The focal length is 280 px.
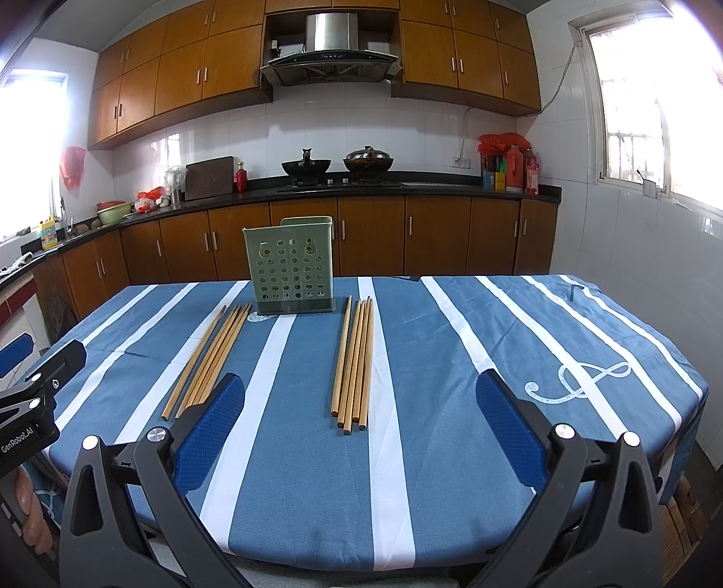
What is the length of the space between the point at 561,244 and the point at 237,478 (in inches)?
82.27

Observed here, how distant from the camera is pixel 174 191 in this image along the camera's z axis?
165.4 cm

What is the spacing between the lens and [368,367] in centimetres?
30.0

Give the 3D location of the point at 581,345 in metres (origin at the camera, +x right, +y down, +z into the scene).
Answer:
(0.325, 0.076, 0.312)

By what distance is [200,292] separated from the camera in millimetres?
506

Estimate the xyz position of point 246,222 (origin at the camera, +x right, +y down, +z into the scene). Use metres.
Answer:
(-0.630, -0.393, 1.408)

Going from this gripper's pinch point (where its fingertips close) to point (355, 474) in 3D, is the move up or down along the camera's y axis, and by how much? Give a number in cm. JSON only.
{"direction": "down", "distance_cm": 10.3}

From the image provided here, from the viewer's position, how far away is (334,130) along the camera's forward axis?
1.74 metres

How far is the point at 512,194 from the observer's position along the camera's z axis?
148.3cm

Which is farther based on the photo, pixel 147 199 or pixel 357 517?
pixel 147 199

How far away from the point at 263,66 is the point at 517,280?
1.74m

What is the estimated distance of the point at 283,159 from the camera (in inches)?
70.05

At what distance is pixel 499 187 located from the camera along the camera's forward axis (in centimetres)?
175.7

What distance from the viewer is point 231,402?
0.10m

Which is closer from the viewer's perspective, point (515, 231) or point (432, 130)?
point (515, 231)

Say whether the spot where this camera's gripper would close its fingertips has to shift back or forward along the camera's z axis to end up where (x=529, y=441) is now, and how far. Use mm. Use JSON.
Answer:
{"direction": "back", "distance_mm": 67}

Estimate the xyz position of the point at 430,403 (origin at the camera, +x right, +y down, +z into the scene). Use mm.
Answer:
(67, 106, 252)

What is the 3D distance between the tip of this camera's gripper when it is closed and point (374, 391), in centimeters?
15.6

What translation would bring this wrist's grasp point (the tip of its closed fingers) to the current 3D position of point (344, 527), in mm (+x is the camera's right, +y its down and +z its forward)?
(-13, 122, 11)

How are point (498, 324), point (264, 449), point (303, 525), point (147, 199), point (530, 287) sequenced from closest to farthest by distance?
1. point (303, 525)
2. point (264, 449)
3. point (498, 324)
4. point (530, 287)
5. point (147, 199)

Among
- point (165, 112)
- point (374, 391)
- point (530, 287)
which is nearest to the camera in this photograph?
point (374, 391)

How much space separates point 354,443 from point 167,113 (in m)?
2.13

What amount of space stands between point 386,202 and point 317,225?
1165 mm

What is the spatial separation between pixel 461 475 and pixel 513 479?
4.5 cm

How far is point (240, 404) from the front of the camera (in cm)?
10.4

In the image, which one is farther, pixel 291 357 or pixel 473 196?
pixel 473 196

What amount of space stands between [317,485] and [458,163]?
2.21 metres
